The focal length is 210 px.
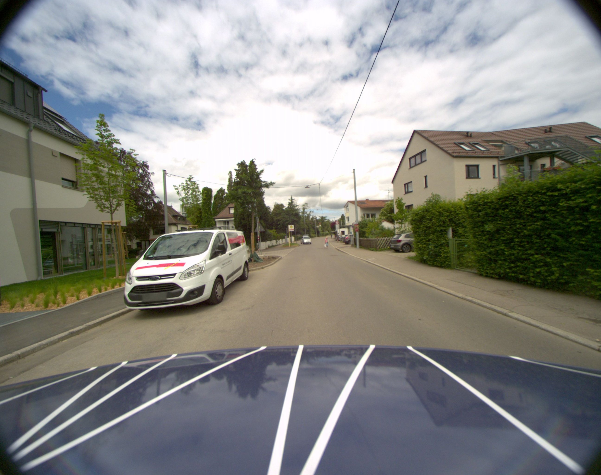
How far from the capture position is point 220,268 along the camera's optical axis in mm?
5635

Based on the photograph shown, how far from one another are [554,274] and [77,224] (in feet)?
62.1

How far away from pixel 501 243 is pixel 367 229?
55.3 feet

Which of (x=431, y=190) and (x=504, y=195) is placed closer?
(x=504, y=195)

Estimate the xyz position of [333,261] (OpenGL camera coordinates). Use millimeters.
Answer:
(2066, -1443, -13817)

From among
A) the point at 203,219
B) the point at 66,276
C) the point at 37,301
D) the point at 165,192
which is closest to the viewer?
the point at 37,301

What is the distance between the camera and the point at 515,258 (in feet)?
17.7

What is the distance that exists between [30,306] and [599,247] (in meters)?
13.1

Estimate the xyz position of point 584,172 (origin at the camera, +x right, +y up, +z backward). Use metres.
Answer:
(5.36, 1.28, -4.00)

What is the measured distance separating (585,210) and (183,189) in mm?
18432

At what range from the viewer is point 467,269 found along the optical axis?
797 cm

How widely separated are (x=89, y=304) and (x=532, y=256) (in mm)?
11768

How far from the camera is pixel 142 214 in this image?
38515 millimetres

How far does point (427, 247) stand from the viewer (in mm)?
9299

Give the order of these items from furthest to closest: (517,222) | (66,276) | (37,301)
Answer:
(66,276) > (37,301) > (517,222)

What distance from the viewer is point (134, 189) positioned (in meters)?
8.64

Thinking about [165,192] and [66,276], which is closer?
[66,276]

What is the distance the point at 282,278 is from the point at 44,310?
6683mm

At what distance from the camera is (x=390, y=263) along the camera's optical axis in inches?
461

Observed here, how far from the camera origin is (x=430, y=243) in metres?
9.18

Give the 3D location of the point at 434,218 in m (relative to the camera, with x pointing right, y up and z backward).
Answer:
(5.39, 0.86, -8.55)

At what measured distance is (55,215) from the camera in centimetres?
1023

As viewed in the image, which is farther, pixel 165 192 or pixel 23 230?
pixel 165 192
